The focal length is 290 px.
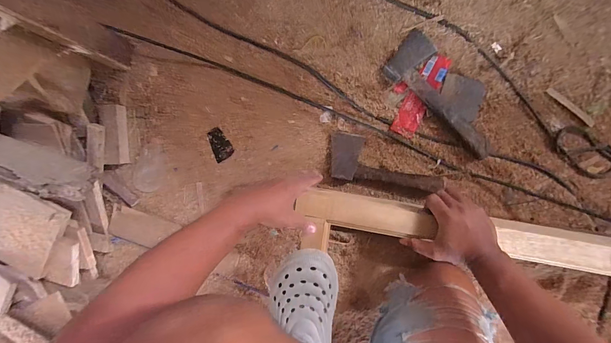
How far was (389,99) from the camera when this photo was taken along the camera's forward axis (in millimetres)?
686

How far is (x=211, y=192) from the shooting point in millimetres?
745

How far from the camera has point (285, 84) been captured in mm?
710

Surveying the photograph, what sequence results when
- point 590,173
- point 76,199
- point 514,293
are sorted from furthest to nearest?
point 590,173
point 76,199
point 514,293

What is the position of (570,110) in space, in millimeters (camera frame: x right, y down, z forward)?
(602, -140, 650)

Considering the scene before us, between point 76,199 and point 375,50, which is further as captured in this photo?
point 375,50

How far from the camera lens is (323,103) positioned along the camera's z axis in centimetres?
69.7

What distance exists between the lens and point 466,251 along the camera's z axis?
0.473 metres

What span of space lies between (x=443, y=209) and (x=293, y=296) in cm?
30.3

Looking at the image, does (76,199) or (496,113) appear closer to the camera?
(76,199)

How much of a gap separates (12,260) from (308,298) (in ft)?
2.012

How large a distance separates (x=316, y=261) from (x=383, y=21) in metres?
0.571

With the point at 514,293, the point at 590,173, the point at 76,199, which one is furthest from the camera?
the point at 590,173

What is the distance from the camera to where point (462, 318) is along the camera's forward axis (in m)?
0.503

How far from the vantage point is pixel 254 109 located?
2.366 feet

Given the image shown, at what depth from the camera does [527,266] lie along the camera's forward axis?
68.0 centimetres

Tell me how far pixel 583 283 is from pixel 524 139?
362mm

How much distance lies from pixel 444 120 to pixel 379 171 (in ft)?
0.635

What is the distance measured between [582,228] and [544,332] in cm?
43.0

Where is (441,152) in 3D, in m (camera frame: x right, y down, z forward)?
(0.319, -0.044, 0.674)

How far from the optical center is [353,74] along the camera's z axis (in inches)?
27.14

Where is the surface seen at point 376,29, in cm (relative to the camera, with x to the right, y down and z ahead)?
(16.9, -34.1, 68.7)

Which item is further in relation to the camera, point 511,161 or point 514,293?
point 511,161
